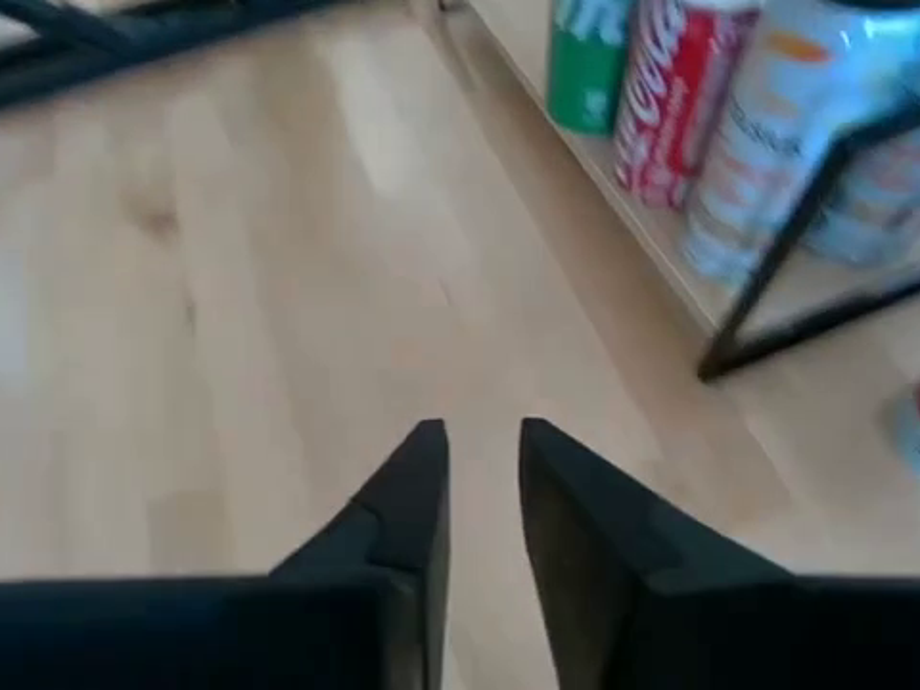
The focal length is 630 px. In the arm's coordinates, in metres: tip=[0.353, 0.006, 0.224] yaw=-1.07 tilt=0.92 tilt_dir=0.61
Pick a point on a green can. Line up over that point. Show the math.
Green can: at (572, 79)
Where the gripper would land: (514, 629)
Gap right in the image ≈ 0.057 m
Gap up in the image ≈ 0.278 m
Image right, in the arm's axes = (cos(yaw), sin(yaw)) = (cos(-1.07), sin(-1.07)) = (0.480, -0.877)
Image up, in the arm's axes = (-sin(yaw), cos(yaw)) = (0.877, 0.480)
Move = gap right × image right + gap up × image up = 0.057 × (0.480, -0.877) + 0.278 × (0.877, 0.480) = (0.271, 0.083) m
Target = tip + move = (0.353, 0.006) + (0.271, 0.083) = (0.624, 0.089) m
Length of the move = √(0.271² + 0.083²) = 0.283 m
Lined up already (within 0.02 m)? 0.283 ≥ 0.02, so no
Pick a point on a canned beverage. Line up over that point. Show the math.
Canned beverage: at (687, 31)
Where the gripper would land: (514, 629)
Gap right in the image ≈ 0.095 m
Gap up in the image ≈ 0.214 m
Image right, in the arm's axes = (cos(yaw), sin(yaw)) = (cos(-1.07), sin(-1.07)) = (0.480, -0.877)
Image up, in the arm's axes = (-sin(yaw), cos(yaw)) = (0.877, 0.480)
Move = gap right × image right + gap up × image up = 0.095 × (0.480, -0.877) + 0.214 × (0.877, 0.480) = (0.233, 0.019) m
Target = tip + move = (0.353, 0.006) + (0.233, 0.019) = (0.586, 0.025) m
Length of the move = √(0.233² + 0.019²) = 0.234 m
Lined up already (within 0.02 m)? 0.234 ≥ 0.02, so no
